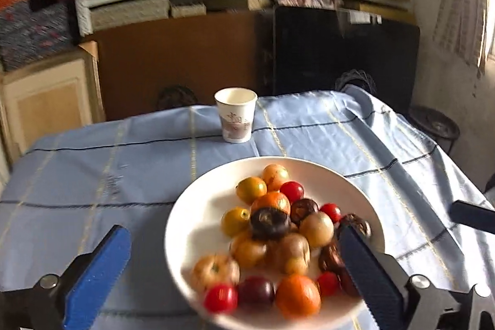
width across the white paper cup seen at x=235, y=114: 6.1 cm
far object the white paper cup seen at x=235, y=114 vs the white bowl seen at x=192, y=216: The white paper cup
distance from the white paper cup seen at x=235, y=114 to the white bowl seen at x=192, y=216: 19.5 cm
